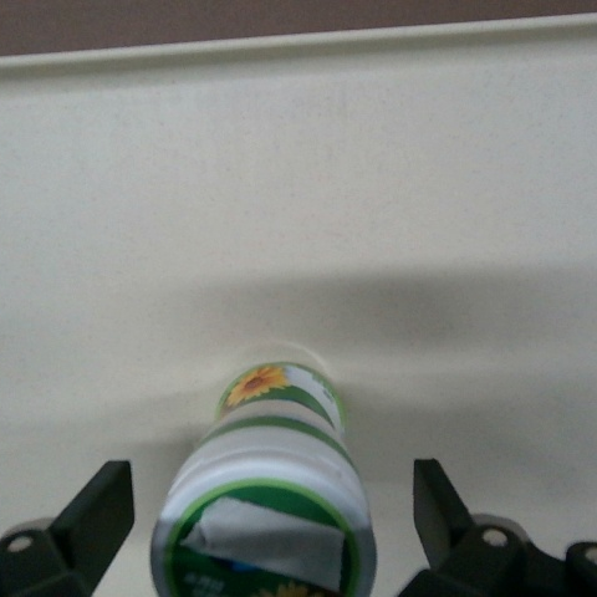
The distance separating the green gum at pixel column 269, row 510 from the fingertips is 45 mm.
